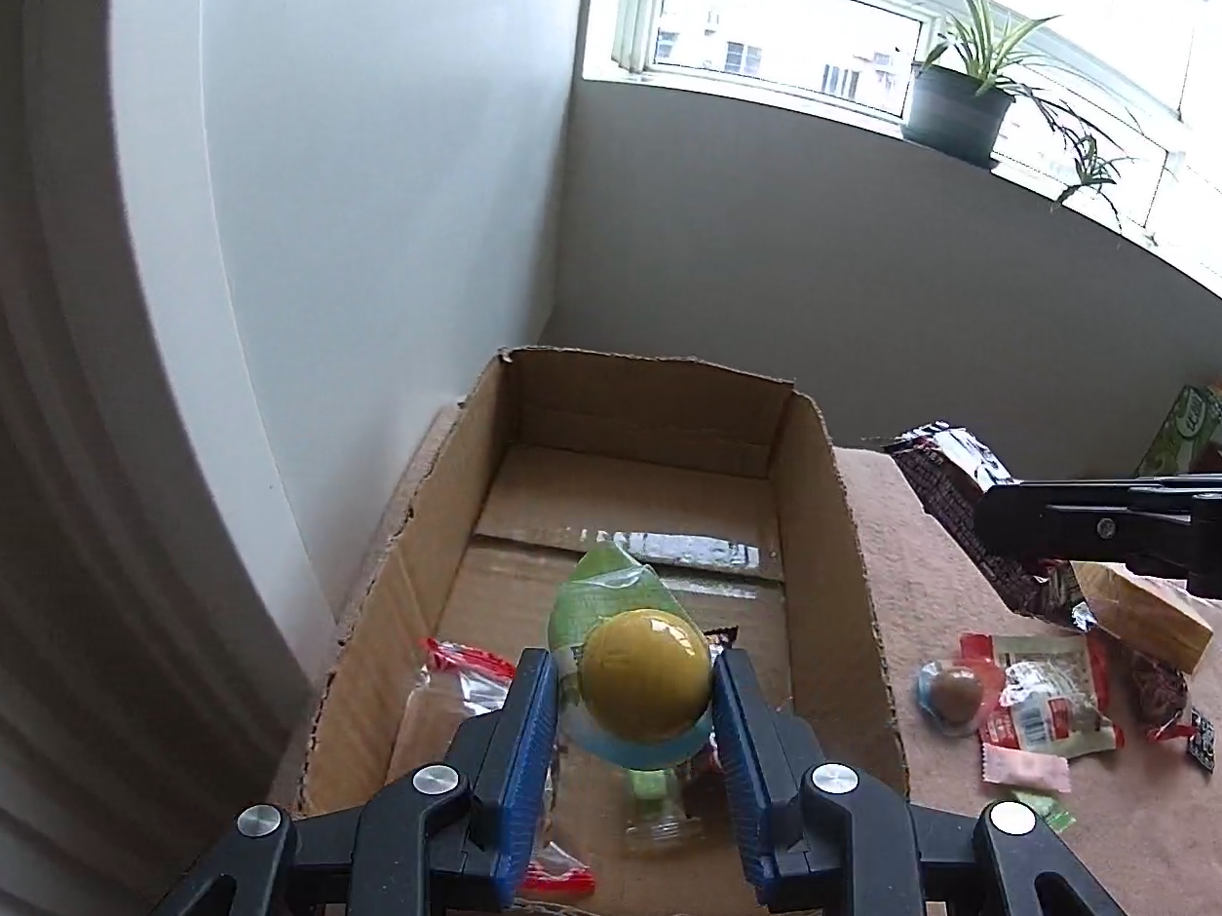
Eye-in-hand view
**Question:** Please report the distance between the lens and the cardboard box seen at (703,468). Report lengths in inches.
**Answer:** The camera is 13.5 in from the cardboard box seen at (703,468).

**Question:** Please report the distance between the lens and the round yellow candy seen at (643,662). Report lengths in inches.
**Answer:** The camera is 4.5 in from the round yellow candy seen at (643,662).

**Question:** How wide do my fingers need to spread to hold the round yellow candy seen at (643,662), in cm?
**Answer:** My estimate is 2.6 cm.

